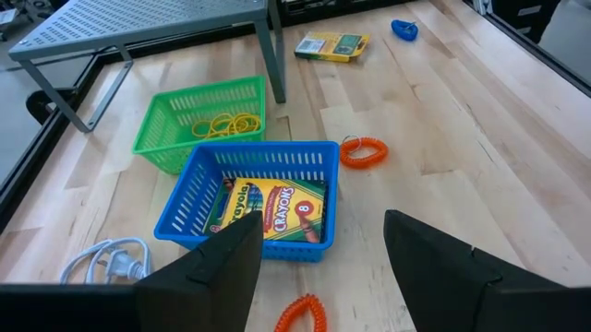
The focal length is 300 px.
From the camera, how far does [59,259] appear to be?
316 millimetres

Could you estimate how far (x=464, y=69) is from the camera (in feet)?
1.410

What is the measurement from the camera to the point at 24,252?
0.329 m

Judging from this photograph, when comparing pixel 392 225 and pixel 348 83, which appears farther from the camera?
pixel 348 83

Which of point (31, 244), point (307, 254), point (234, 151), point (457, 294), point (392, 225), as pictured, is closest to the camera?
point (457, 294)

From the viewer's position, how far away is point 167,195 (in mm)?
353

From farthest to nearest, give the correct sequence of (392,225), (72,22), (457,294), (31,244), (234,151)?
(72,22) > (31,244) > (234,151) > (392,225) > (457,294)

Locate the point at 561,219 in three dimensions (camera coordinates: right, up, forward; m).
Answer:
(0.238, -0.045, 0.267)

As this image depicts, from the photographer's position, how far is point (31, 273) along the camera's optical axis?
1.016 ft

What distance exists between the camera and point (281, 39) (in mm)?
561

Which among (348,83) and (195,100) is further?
(348,83)

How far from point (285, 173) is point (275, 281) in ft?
0.362

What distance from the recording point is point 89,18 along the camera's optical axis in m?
0.398

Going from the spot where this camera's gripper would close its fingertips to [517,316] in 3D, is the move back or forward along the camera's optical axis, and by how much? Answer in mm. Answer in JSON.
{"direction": "back", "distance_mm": 59}

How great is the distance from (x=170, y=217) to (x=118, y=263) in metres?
0.073

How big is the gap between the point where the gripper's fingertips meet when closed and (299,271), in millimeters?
178

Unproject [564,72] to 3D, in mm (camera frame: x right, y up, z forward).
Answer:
(357, 129, 396)

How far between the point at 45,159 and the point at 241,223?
49.2 centimetres

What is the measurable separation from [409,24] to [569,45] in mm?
2214

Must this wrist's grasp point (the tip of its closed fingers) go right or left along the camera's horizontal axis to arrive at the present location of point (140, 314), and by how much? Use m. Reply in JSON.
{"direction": "left", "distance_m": 0.030}

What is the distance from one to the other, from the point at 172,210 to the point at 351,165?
19.2 centimetres

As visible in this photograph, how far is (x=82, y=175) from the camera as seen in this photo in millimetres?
399

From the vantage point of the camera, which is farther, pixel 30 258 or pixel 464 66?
pixel 464 66

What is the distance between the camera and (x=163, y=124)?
1.290 ft

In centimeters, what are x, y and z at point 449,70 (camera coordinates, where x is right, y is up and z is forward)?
(22.1, 14.4, 43.3)

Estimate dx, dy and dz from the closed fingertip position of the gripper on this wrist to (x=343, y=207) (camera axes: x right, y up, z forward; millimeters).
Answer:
(36, -21, 198)

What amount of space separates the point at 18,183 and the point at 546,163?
24.83 inches
